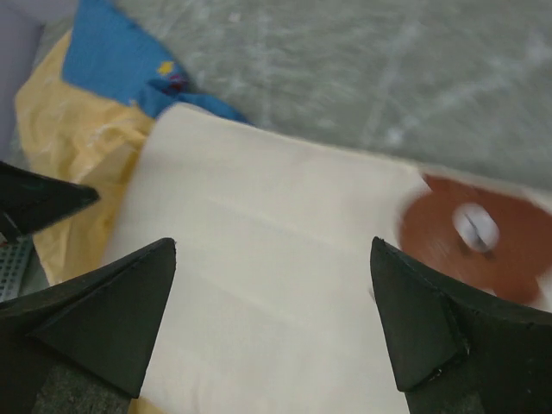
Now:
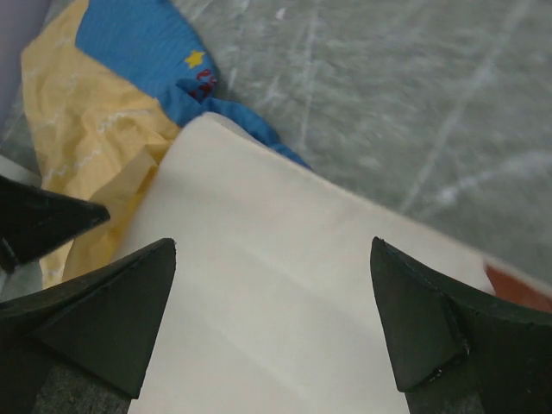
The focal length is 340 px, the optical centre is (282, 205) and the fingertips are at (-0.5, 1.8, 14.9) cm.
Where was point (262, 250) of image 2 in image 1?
[235, 201]
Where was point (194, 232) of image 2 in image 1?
[176, 198]
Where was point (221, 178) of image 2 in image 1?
[194, 150]
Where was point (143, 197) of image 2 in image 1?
[129, 180]
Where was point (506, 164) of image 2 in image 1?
[440, 99]
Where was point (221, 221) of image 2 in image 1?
[198, 184]
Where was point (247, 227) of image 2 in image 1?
[221, 184]
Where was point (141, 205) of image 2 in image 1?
[127, 187]
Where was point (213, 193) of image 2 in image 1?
[188, 163]
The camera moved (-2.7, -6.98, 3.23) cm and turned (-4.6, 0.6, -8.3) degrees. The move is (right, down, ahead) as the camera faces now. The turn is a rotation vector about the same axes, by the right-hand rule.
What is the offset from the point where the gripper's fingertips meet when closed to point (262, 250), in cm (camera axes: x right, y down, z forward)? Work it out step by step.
In image 1: (235, 201)
Lens distortion: small
With the camera's turn undone = (235, 201) rotated by (4.6, -0.6, 8.3) degrees = (234, 167)
Disparity in y = 167 − 250 = -83 px
Pixels from centre = 167 − 205 = -38 px
Depth = (focal length × move down − pixels from centre × move ahead) ÷ disparity = (340 × (-6.98) − (-38) × 3.23) ÷ (-83) = (-2373.2 − (-122.74)) ÷ (-83) = -2250.46 ÷ (-83) = 27.1 cm
Right of the camera = (x − centre x) × depth ÷ focal length = (262 − 282) × 27.1 ÷ 340 = -1.6 cm
Down from the camera = (y − centre y) × depth ÷ focal length = (250 − 205) × 27.1 ÷ 340 = 3.6 cm
From the fingertips = (right, down, depth) − fingertips = (-1.6, 3.6, 27.1) − (-0.5, 1.8, 14.9) = (-1.1, 1.8, 12.2) cm
Between the fingers? no
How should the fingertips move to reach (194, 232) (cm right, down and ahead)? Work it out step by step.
In image 1: (176, 198)
Lens distortion: small
With the camera's turn undone = (176, 198) rotated by (4.6, -0.6, 8.3) degrees = (175, 155)
Disparity in y = 155 − 232 = -77 px
Pixels from centre = 155 − 205 = -50 px
Depth = (focal length × move down − pixels from centre × move ahead) ÷ disparity = (340 × (-6.98) − (-50) × 3.23) ÷ (-77) = (-2373.2 − (-161.5)) ÷ (-77) = -2211.7 ÷ (-77) = 28.7 cm
Right of the camera = (x − centre x) × depth ÷ focal length = (194 − 282) × 28.7 ÷ 340 = -7.4 cm
Down from the camera = (y − centre y) × depth ÷ focal length = (232 − 205) × 28.7 ÷ 340 = 2.3 cm
From the fingertips = (right, down, depth) − fingertips = (-7.4, 2.3, 28.7) − (-0.5, 1.8, 14.9) = (-6.9, 0.5, 13.8) cm
Between the fingers? no
